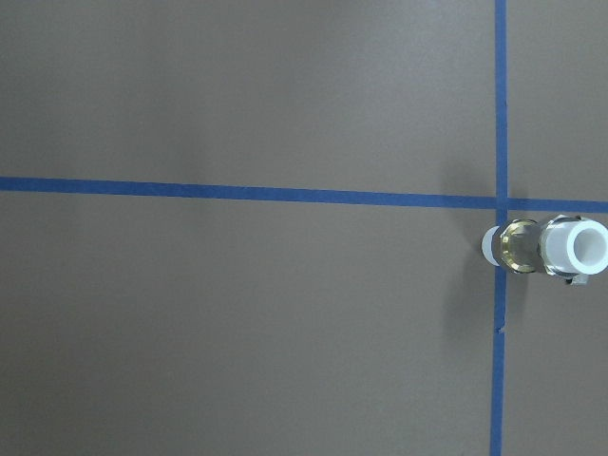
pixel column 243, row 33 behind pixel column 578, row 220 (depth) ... 57 mm
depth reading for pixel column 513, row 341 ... 361 mm
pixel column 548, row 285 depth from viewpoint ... 366 mm
